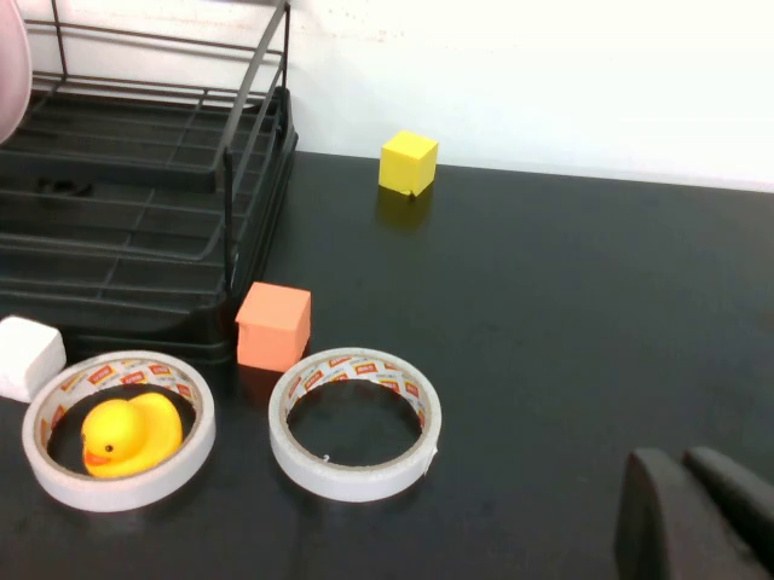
Q1. Before I do anything, I need to know how wide the tape roll at (329,480) is. Give it in millimetres. Format: JSON
A1. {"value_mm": 92}

Q2. between the tape roll at (329,480) and the rack which is further from camera
Format: JSON
A2. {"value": "rack"}

